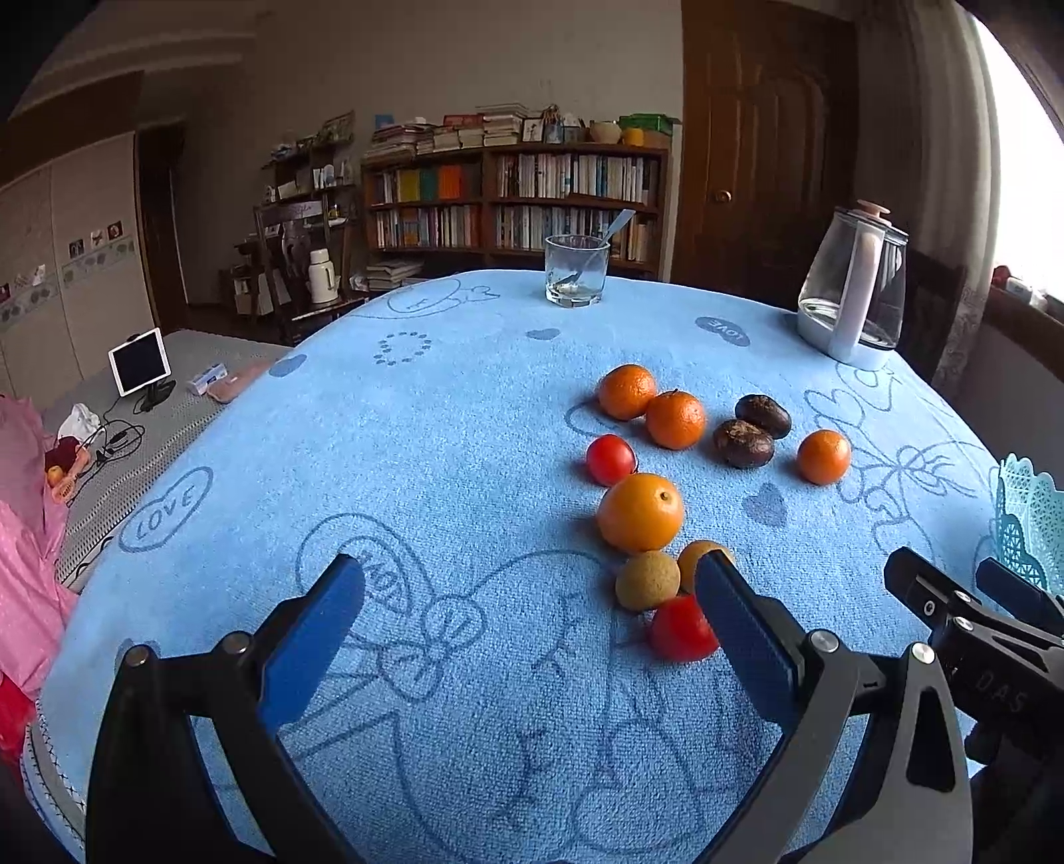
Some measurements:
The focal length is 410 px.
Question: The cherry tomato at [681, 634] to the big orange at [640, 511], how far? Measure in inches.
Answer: 2.1 in.

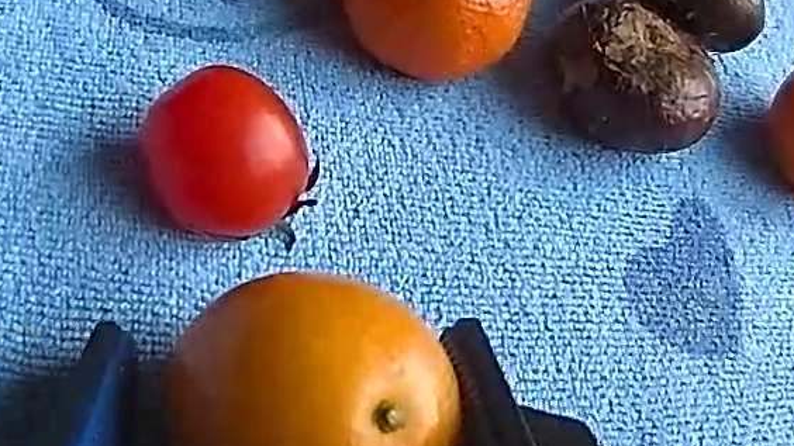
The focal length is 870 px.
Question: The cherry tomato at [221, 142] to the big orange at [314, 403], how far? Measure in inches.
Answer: 1.9 in.

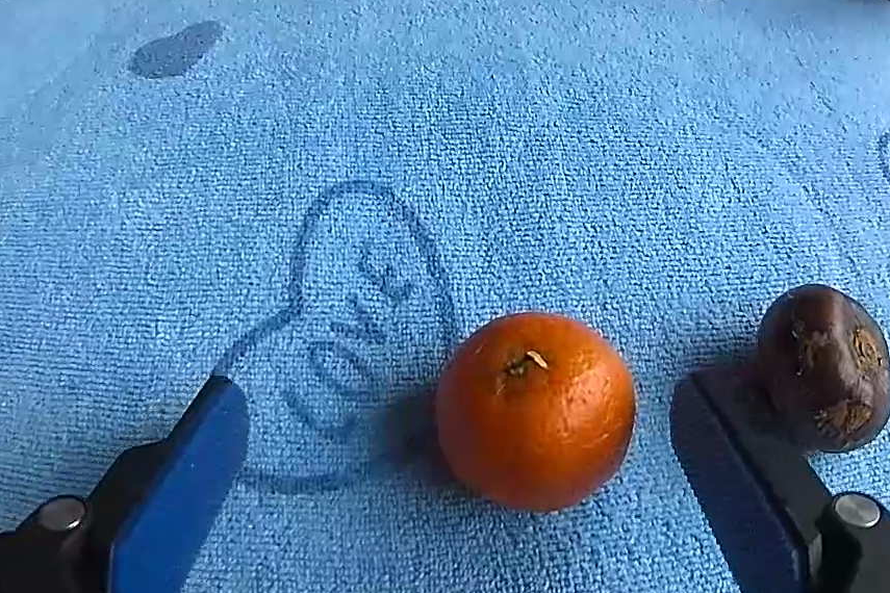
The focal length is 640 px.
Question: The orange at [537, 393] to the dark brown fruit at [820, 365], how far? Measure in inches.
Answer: 2.5 in.

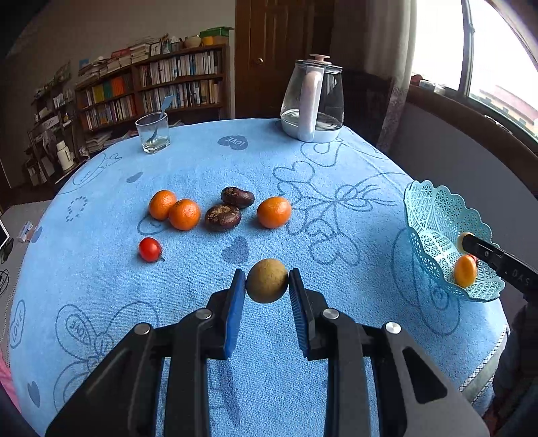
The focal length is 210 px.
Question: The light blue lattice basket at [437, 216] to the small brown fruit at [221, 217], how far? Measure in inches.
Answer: 13.5 in.

